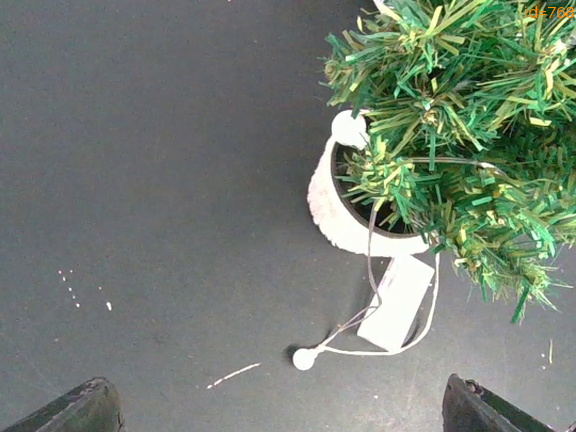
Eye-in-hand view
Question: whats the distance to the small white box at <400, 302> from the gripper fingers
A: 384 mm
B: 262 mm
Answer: B: 262 mm

